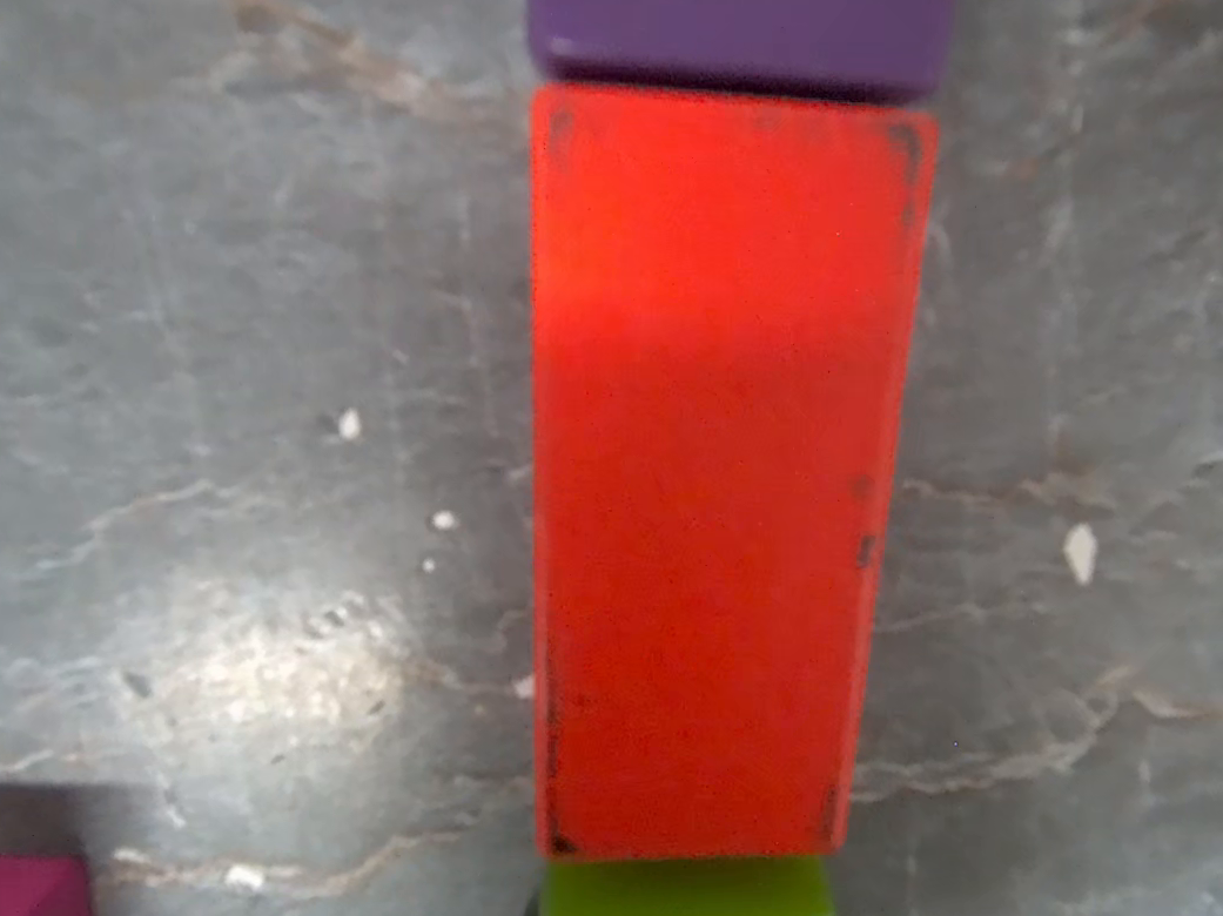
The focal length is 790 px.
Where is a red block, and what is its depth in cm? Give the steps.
Position in the image: (723, 215)
Edge pixels: (733, 98), (733, 854)
Size in pixels = 854 - 98 = 756 px
Actual size ≈ 5.9 cm
Distance = focal length × actual size / size in pixels = 790 × 5.9 / 756 = 6.2 cm
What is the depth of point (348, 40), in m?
0.06
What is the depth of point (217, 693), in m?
0.08
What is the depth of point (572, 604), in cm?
6.5
